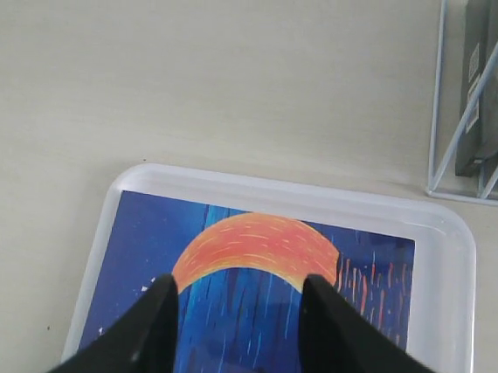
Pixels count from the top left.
Question: What forward distance along the gripper's axis separates the fingertips from the white tray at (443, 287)? A rough figure will do. Reply in plain English.
Answer: The along-axis distance from the fingertips to the white tray works out to 0.14 m.

Question: By how much, and which way, is the white tray off to the side of the gripper? A rough figure will do. Reply in plain English.
Answer: The TCP must translate sideways to align with the white tray, by 0.13 m to the right.

